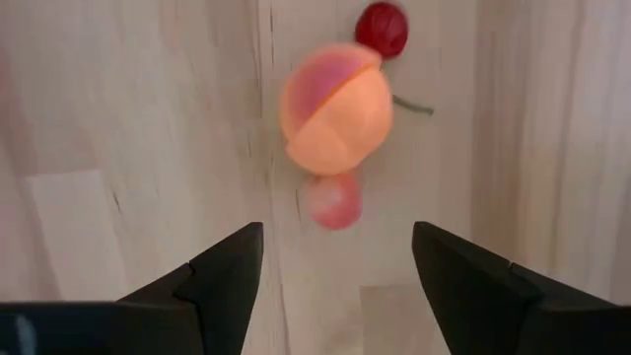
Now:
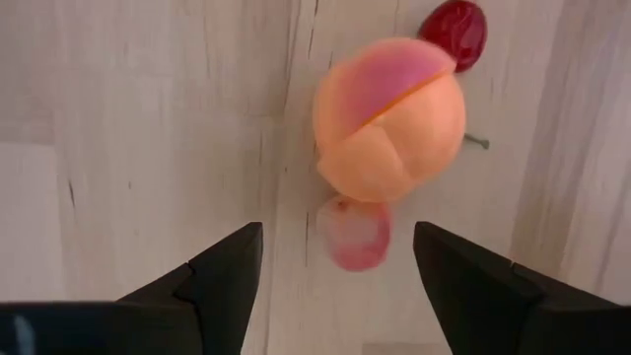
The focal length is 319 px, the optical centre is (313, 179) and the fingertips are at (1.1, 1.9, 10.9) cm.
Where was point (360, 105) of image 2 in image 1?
[304, 104]
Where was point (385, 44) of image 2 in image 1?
[320, 52]
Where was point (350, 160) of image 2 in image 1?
[307, 145]
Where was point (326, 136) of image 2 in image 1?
[288, 130]
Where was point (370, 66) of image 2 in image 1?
[309, 73]
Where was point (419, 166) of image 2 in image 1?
[359, 142]
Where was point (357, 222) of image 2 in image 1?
[331, 190]
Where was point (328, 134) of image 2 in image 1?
[289, 128]
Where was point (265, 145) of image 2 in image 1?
[252, 142]
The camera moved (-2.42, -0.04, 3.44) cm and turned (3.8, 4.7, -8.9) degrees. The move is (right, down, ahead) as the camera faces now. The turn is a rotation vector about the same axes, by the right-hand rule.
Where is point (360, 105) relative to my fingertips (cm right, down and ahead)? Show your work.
Match in image 1: (304, 104)
Lens distortion: small
Corrected for the turn = (304, 104) rotated by (-3.8, -4.7, 8.9) degrees = (288, 123)
Shift in x = 288 − 360 = -72 px
Pixels from centre = 288 − 313 = -25 px
Depth = (focal length × move right − pixels from centre × move ahead) / shift = (319 × (-2.42) − (-25) × 3.44) / (-72) = (-771.98 − (-86)) / (-72) = -685.98 / (-72) = 9.5 cm
Right of the camera = (x − centre x) × depth / focal length = (360 − 313) × 9.5 / 319 = 1.4 cm
Down from the camera = (y − centre y) × depth / focal length = (105 − 179) × 9.5 / 319 = -2.2 cm
From the fingertips = (right, down, depth) − fingertips = (1.4, -2.2, 9.5) − (1.1, 1.9, 10.9) = (0.3, -4.1, -1.4) cm
Between the fingers? no
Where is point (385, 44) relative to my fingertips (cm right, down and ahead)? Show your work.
Match in image 1: (320, 52)
Lens distortion: small
Corrected for the turn = (320, 52) rotated by (-3.8, -4.7, 8.9) degrees = (312, 76)
Shift in x = 312 − 385 = -73 px
Pixels from centre = 312 − 313 = -1 px
Depth = (focal length × move right − pixels from centre × move ahead) / shift = (319 × (-2.42) − (-1) × 3.44) / (-73) = (-771.98 − (-3.44)) / (-73) = -768.54 / (-73) = 10.5 cm
Right of the camera = (x − centre x) × depth / focal length = (385 − 313) × 10.5 / 319 = 2.4 cm
Down from the camera = (y − centre y) × depth / focal length = (44 − 179) × 10.5 / 319 = -4.4 cm
From the fingertips = (right, down, depth) − fingertips = (2.4, -4.4, 10.5) − (1.1, 1.9, 10.9) = (1.3, -6.3, -0.4) cm
Between the fingers? no
